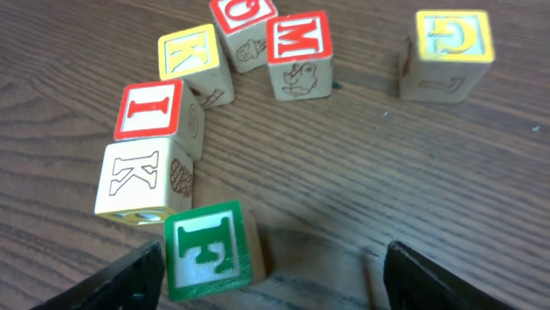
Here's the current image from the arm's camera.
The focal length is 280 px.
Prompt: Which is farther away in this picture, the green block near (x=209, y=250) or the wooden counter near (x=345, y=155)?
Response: the wooden counter

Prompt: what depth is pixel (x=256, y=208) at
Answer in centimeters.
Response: 13.2 cm

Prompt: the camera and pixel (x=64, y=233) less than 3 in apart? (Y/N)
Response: N

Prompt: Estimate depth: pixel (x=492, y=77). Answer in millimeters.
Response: 145 mm

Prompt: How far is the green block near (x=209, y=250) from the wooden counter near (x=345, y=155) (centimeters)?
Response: 7.8 cm

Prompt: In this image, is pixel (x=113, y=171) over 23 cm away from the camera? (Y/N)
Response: N

